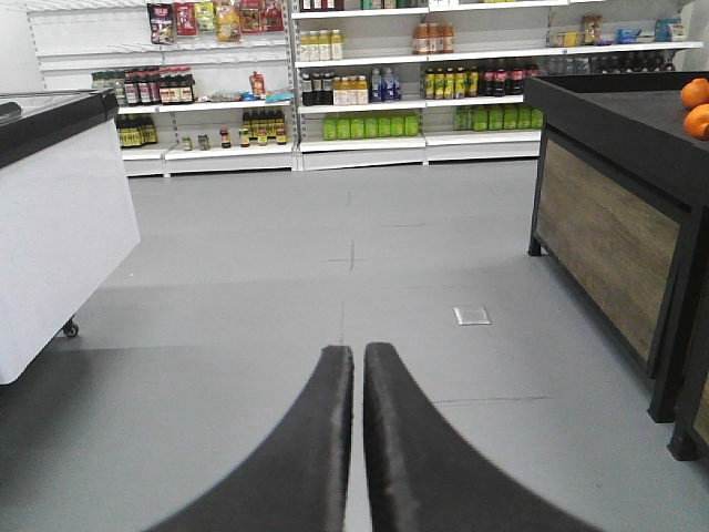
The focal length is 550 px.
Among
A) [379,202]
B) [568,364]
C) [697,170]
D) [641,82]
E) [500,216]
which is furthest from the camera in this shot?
[379,202]

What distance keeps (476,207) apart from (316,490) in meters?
3.099

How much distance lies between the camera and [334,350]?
0.116 m

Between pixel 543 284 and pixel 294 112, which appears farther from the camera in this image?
pixel 294 112

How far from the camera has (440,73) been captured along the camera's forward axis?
3.860 metres

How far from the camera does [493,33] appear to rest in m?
3.969

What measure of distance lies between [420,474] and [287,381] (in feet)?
5.499

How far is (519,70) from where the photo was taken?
388.7cm

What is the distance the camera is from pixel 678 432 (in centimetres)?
131.6

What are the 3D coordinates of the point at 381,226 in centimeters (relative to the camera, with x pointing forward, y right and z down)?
(287.6, 15.1, -12.1)

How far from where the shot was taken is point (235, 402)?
1607mm

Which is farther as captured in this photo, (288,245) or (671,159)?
(288,245)

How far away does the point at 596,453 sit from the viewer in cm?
135.6

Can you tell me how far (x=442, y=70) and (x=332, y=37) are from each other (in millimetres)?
820

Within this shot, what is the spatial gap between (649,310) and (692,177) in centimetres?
46.1

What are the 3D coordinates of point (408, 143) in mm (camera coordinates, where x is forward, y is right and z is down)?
(3926, 396, -761)

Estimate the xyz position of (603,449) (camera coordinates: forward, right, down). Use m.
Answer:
(1.366, 0.617, 0.493)

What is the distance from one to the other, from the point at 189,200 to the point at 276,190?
1.778 ft

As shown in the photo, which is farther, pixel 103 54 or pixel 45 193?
pixel 103 54

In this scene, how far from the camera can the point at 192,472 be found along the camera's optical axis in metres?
1.372

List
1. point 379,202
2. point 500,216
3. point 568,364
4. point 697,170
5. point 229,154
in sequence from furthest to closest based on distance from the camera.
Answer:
point 229,154, point 379,202, point 500,216, point 568,364, point 697,170

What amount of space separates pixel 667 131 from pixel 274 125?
3.110 meters

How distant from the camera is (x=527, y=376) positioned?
5.419 ft
